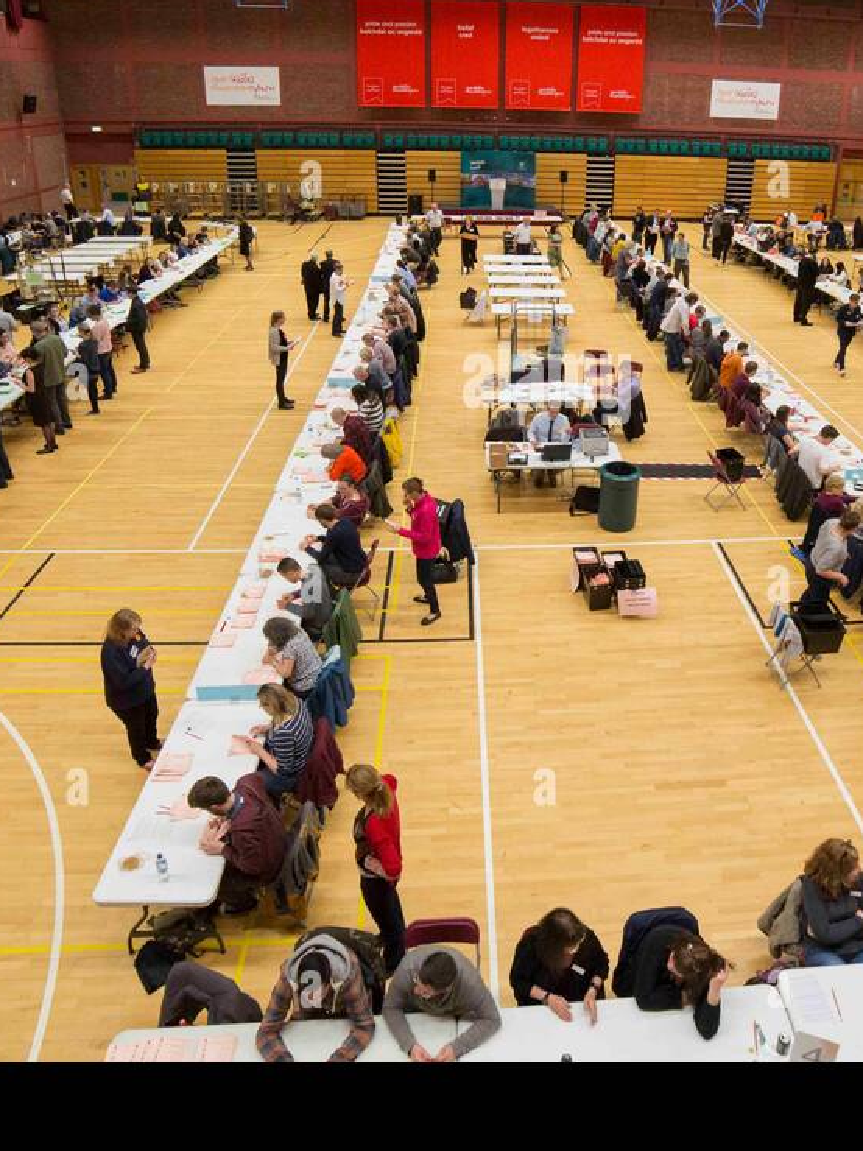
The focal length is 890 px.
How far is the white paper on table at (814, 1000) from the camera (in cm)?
437.5
